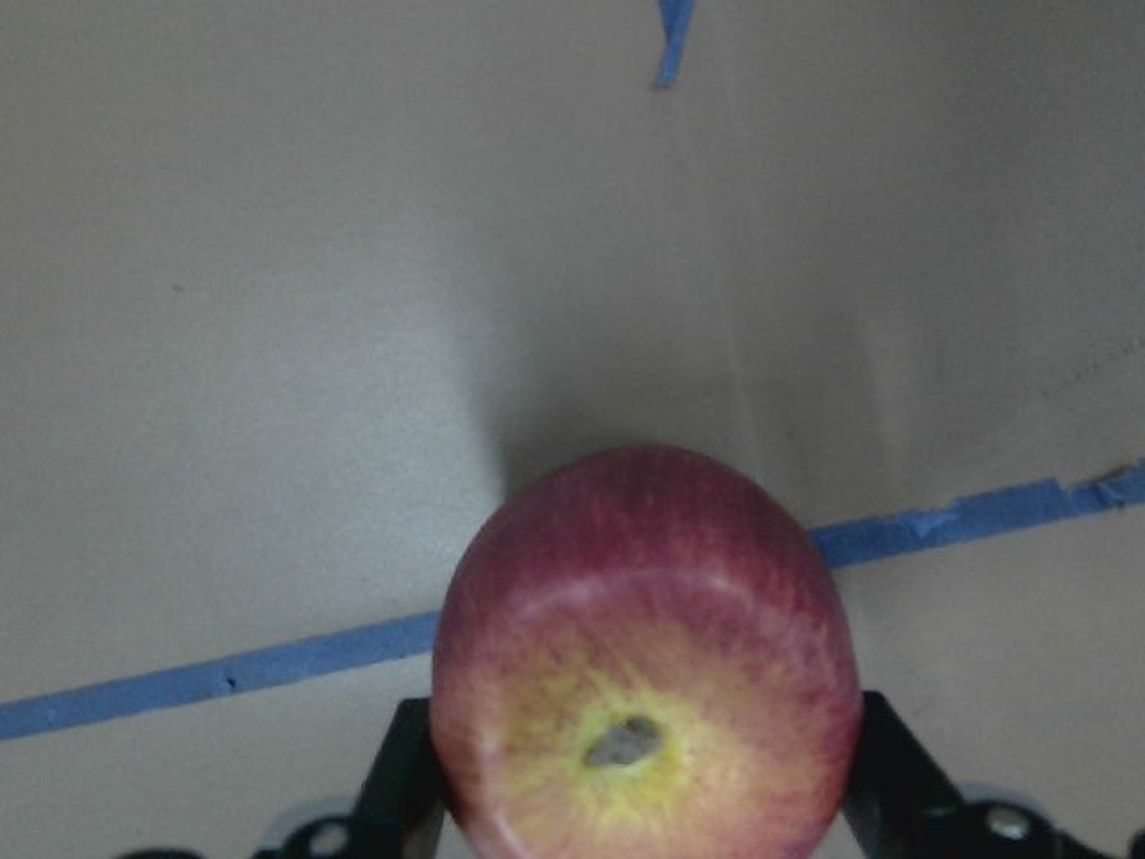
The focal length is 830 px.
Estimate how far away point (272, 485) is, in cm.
17.9
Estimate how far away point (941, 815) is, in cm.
11.0
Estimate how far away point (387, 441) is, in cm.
17.5
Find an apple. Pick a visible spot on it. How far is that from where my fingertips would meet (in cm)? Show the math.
Where the fingertips would meet: pixel (639, 734), depth ~ 16.0 cm
Apple: pixel (646, 697), depth ~ 11.4 cm
Forward = object depth - fingertip depth = 11.4 - 16.0 = -4.6 cm
Right of the fingertips ~ -0.2 cm
Down from the fingertips ~ -2.2 cm
Straight-line distance = sqrt(forward**2 + right**2 + down**2) = sqrt((-4.6)**2 + (-0.2)**2 + (-2.2)**2) = 5.1 cm
